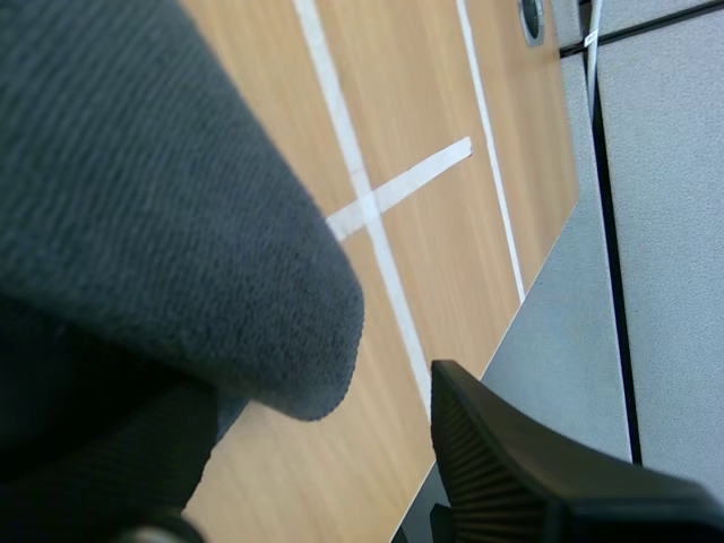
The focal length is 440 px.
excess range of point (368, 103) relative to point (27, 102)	135 mm
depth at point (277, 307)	113 mm
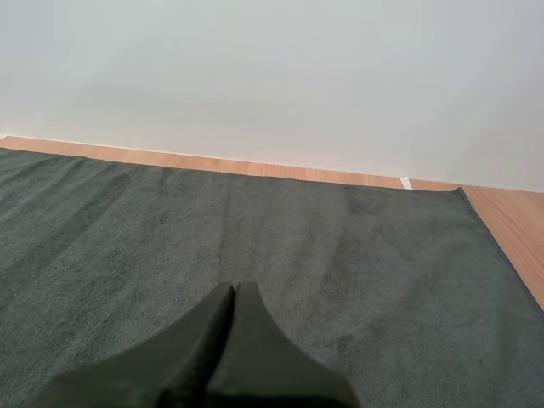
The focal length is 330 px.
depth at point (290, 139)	460 mm
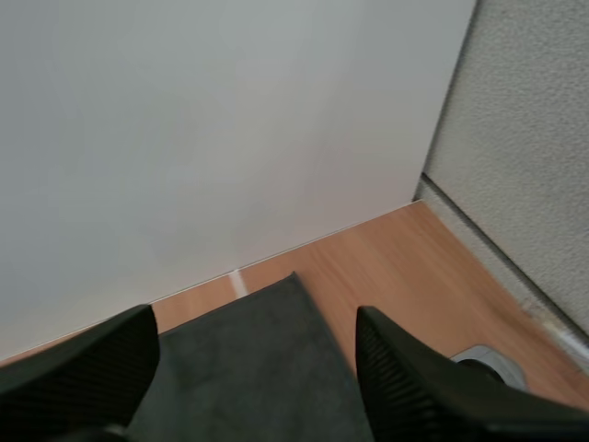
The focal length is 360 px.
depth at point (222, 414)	320 mm
